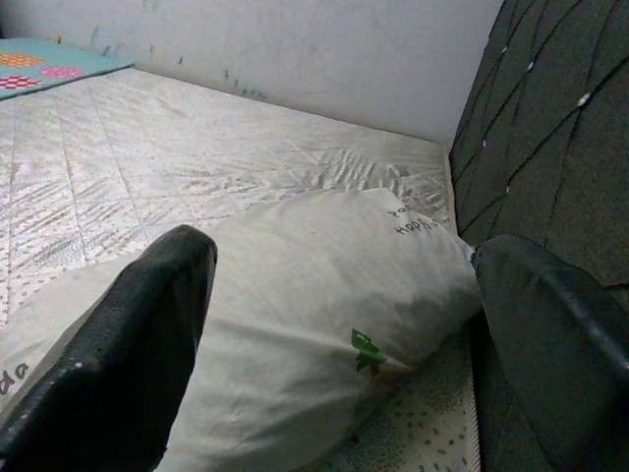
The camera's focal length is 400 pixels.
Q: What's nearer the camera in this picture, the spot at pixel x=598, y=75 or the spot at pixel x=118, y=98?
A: the spot at pixel x=598, y=75
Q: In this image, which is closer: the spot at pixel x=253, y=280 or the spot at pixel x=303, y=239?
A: the spot at pixel x=253, y=280
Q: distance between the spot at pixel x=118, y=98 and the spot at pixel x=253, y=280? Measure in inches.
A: approx. 41.7 in
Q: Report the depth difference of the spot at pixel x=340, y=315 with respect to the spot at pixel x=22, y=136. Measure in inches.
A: approx. -20.5 in
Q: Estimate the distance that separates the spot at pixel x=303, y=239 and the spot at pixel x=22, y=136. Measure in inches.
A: approx. 32.6 in
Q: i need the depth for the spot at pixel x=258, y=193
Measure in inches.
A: approx. 34.3 in
